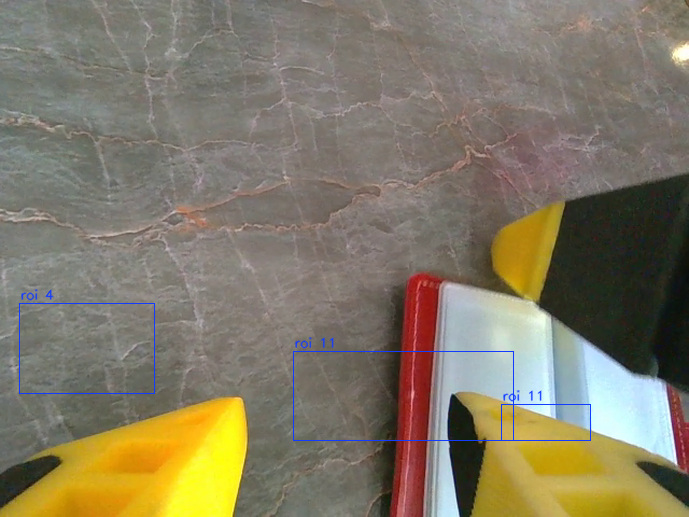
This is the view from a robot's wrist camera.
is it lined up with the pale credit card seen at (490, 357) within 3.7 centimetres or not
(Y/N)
N
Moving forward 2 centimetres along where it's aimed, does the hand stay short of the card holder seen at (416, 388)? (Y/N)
Y
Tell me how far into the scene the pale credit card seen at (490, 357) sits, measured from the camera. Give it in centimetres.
About 14.9 centimetres.
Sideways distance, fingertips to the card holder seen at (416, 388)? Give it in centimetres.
For the card holder seen at (416, 388): 2.3 centimetres to the right.
